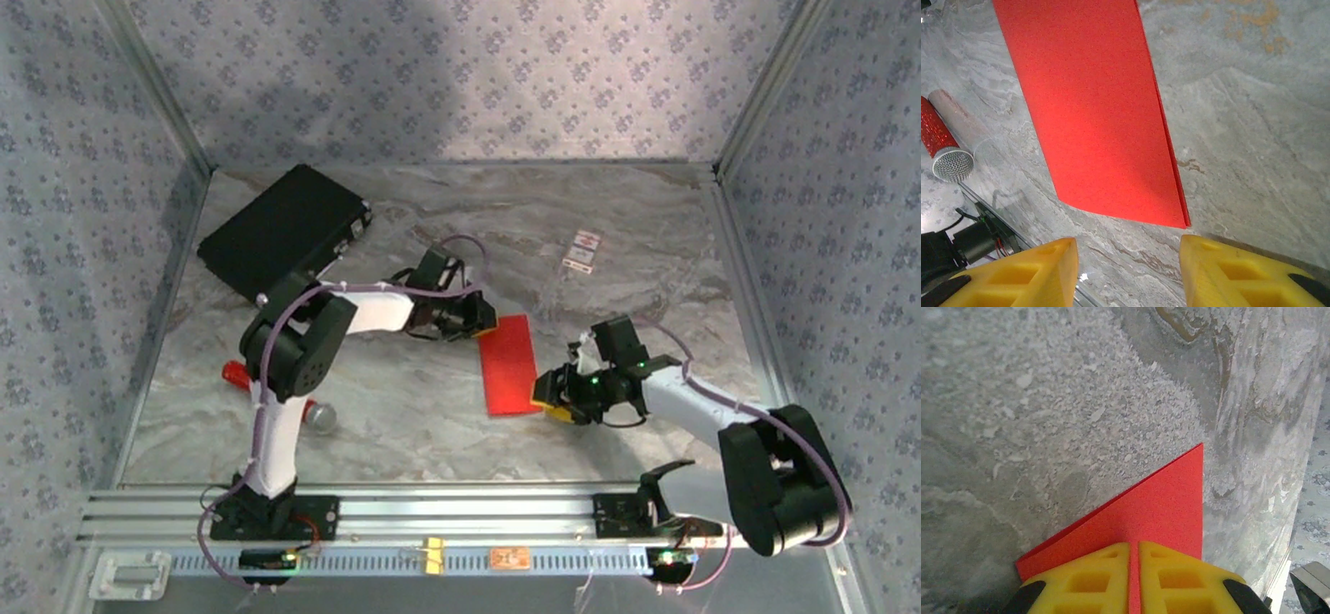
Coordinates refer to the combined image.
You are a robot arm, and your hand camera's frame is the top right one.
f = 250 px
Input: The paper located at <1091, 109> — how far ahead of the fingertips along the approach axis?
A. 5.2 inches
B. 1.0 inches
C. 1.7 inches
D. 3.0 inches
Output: C. 1.7 inches
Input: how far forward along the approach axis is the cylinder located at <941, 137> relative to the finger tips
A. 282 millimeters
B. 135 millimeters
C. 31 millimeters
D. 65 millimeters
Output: A. 282 millimeters
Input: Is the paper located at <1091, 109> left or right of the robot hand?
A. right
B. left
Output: B. left
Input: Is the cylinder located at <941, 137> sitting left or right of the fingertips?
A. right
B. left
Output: B. left
